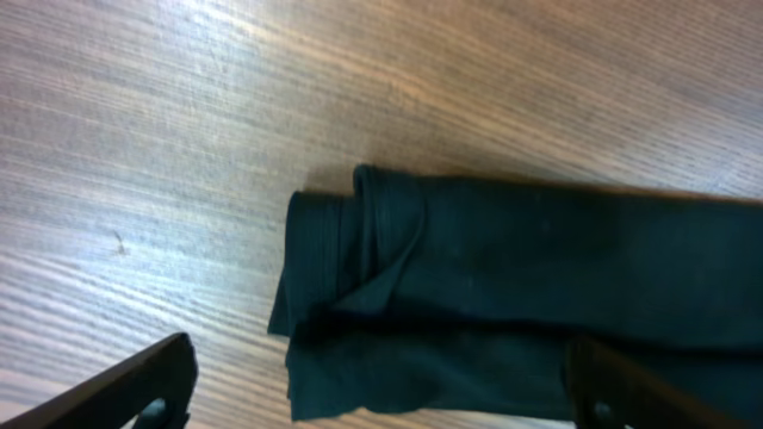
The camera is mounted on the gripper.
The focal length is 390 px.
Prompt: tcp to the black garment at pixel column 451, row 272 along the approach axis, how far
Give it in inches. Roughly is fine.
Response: 3 inches.

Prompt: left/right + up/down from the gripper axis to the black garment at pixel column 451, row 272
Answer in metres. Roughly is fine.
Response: Right by 0.03 metres and down by 0.03 metres.

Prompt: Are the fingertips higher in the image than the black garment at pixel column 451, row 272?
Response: No.

